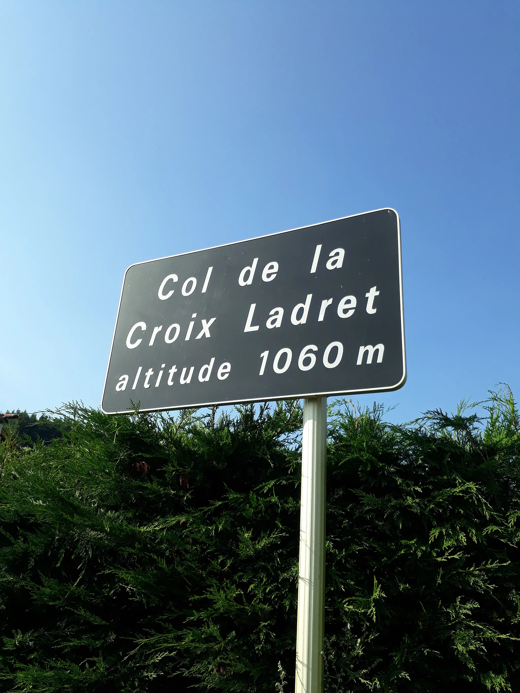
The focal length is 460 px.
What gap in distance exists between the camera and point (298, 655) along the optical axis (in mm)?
1780

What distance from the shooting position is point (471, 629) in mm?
1989

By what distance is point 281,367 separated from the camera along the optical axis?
220cm

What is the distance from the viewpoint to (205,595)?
2131mm

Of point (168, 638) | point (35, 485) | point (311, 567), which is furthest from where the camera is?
point (35, 485)

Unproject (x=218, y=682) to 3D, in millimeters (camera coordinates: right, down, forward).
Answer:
(-181, 1458, 1993)

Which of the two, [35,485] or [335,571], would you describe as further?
[35,485]

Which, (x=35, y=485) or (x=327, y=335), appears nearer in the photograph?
(x=327, y=335)

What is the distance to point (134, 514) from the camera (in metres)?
2.62

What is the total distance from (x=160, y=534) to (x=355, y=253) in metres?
1.74

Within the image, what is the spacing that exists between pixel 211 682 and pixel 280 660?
1.06 ft

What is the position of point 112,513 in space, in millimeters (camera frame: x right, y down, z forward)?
(-825, 935, 2576)

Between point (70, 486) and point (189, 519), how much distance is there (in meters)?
0.92

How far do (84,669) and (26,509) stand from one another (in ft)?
3.07

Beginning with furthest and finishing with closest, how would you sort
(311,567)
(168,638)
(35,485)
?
(35,485) → (168,638) → (311,567)

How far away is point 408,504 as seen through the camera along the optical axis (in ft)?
7.24

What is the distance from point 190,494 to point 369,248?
1623mm

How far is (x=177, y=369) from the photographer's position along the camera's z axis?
2.57 metres

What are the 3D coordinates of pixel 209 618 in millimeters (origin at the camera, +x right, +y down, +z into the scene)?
(-237, 1267, 2141)

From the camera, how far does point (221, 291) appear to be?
266cm

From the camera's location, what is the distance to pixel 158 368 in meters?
2.65

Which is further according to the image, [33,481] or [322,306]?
[33,481]

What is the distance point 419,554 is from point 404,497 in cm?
28
